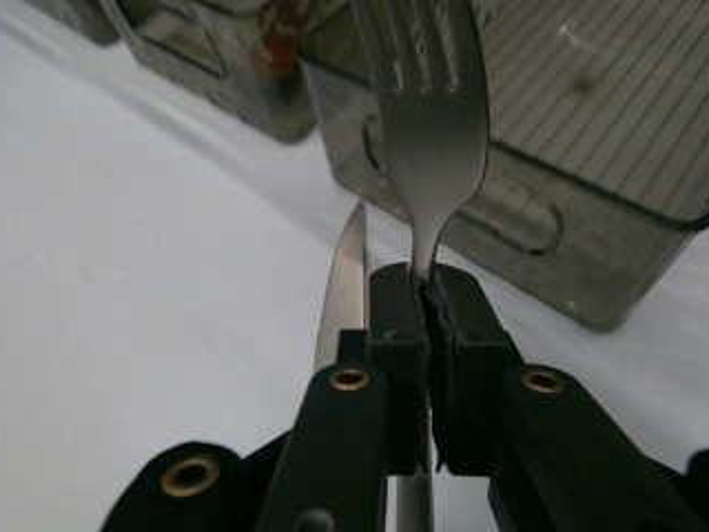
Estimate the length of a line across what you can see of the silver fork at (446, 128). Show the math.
Actual size ≈ 2.0 cm
Edges: (385, 141), (487, 120)
Size in pixels = √((487 − 385)² + (141 − 120)²) = 104 px
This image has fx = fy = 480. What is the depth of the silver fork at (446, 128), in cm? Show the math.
Distance = focal length × actual size / size in pixels = 480 × 2.0 / 104 = 9.2 cm
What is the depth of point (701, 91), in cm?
24.7
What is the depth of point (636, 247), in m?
0.142
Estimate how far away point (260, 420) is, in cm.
18.9
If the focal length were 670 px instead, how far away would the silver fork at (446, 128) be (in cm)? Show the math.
Distance = focal length × actual size / size in pixels = 670 × 2.0 / 104 = 12.9 cm
